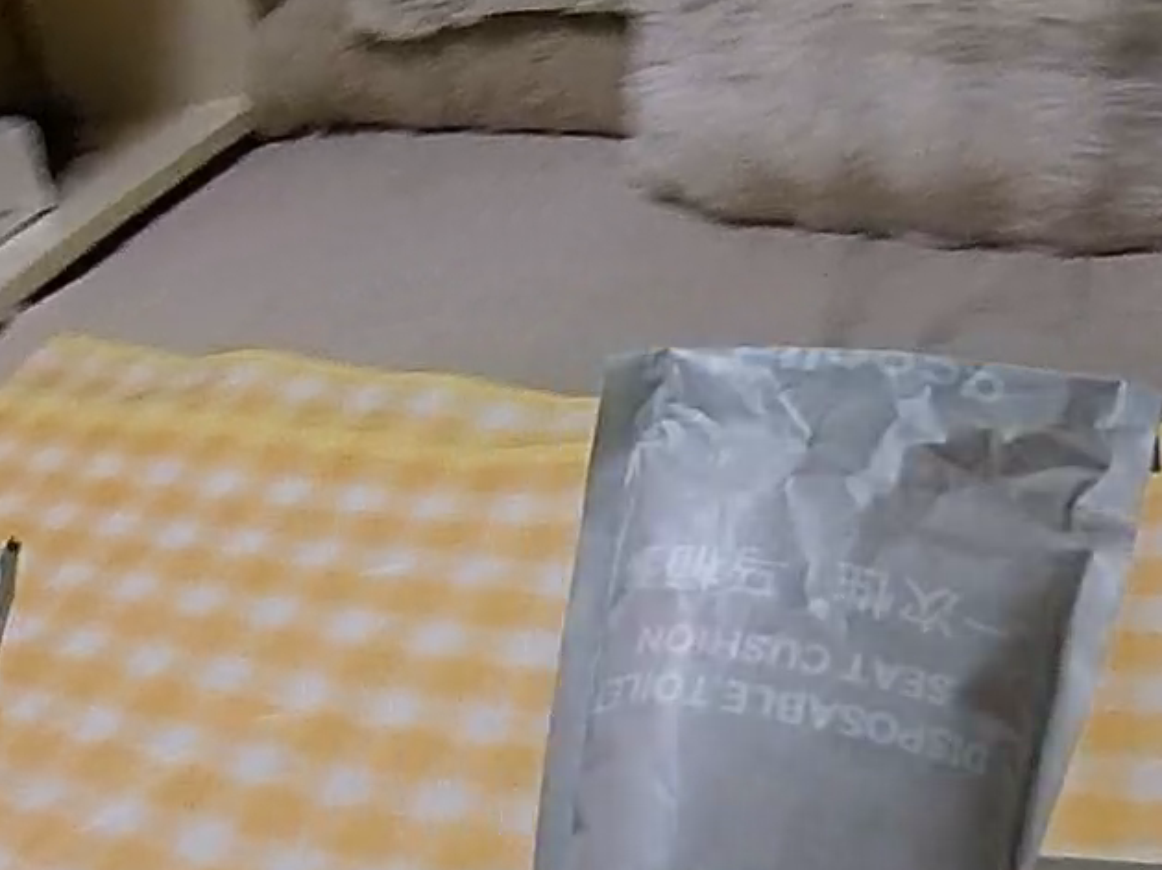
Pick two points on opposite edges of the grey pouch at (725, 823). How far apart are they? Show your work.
Real span ~ 4.9 cm
Edge pixels: (544, 797), (1021, 868)
Apparent span = sqrt((1021 - 544)**2 + (868 - 797)**2) = 482 px
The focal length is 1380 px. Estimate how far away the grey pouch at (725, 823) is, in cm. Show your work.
Depth = focal length * real span / apparent span = 1380 * 4.9 / 482 = 14.0 cm
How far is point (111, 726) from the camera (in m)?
0.492
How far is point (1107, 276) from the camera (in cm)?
67.3
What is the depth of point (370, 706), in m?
0.494
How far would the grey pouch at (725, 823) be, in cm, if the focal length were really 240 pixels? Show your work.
Depth = focal length * real span / apparent span = 240 * 4.9 / 482 = 2.4 cm
